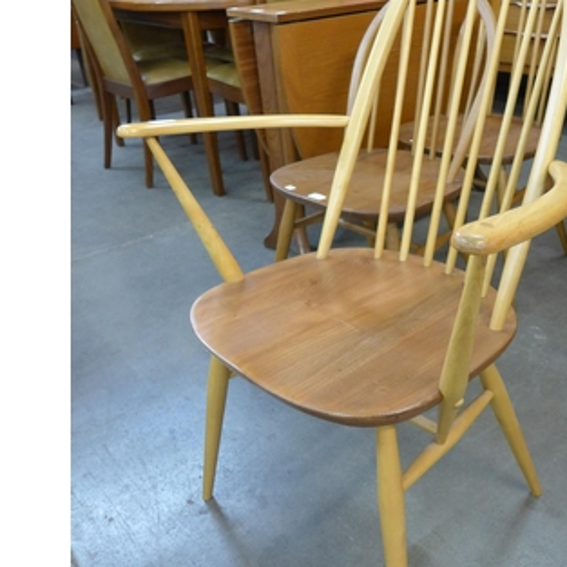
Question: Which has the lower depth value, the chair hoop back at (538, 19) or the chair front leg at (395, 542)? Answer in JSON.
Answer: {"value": "chair front leg"}

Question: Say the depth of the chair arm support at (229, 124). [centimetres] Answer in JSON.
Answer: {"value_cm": 118}

